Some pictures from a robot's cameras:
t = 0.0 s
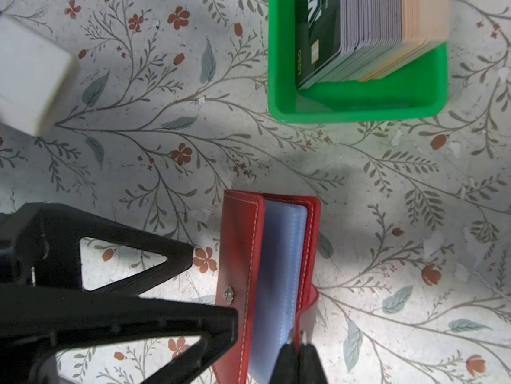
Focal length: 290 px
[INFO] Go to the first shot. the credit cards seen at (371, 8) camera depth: 14 centimetres
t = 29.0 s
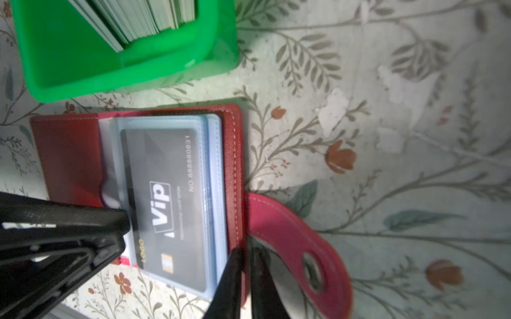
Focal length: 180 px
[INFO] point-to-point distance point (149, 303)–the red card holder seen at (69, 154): 12 centimetres
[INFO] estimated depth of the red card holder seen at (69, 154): 13 centimetres
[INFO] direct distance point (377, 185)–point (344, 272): 4 centimetres
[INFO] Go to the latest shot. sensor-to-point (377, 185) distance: 7 centimetres
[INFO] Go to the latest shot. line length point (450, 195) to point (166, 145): 12 centimetres
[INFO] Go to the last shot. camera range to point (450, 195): 7 centimetres
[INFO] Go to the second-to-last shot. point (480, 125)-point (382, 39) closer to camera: point (382, 39)
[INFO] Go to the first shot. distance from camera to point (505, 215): 16 centimetres
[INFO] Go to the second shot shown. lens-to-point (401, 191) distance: 7 centimetres
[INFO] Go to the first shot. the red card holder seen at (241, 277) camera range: 15 centimetres
